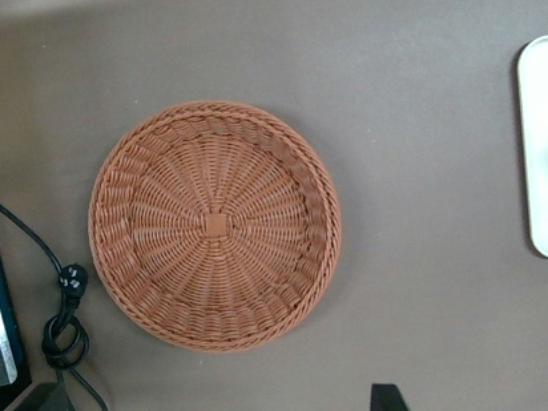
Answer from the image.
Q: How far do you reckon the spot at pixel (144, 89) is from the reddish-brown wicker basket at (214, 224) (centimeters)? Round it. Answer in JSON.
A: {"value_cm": 18}
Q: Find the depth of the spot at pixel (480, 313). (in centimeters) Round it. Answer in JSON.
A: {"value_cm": 65}
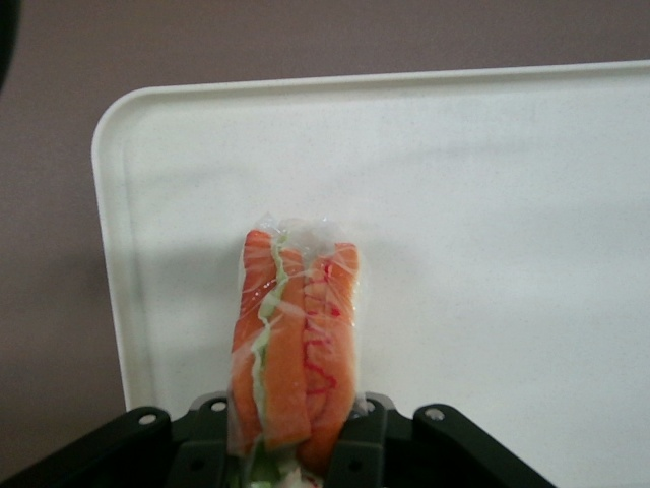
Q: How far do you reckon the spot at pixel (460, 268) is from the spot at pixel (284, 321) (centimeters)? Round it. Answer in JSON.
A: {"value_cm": 13}
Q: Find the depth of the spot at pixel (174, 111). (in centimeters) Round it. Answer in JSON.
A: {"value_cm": 20}
